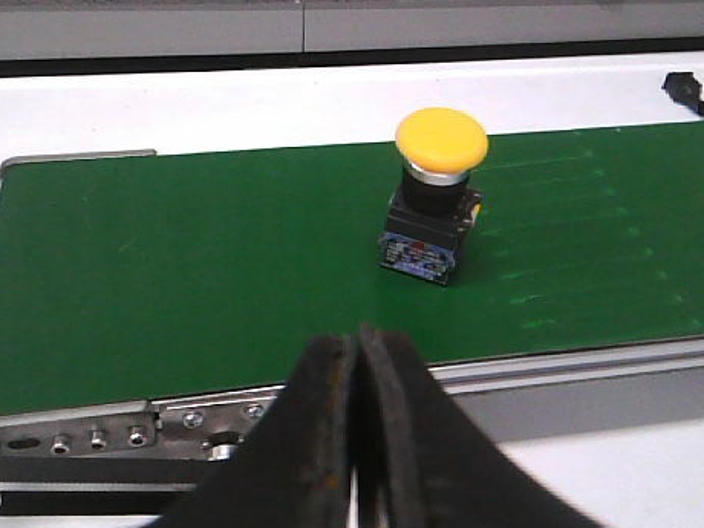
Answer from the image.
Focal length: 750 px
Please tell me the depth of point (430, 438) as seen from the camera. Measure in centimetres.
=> Point (430, 438) sits about 8.5 cm away.
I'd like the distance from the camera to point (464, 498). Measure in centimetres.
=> Maybe 7.2 cm.
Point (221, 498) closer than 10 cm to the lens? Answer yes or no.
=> Yes.
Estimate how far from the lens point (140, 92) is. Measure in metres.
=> About 0.546 m from the camera.
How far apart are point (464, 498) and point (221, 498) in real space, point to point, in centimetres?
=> 2.3 cm or so.
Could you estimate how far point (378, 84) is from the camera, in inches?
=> It's about 22.5 in away.
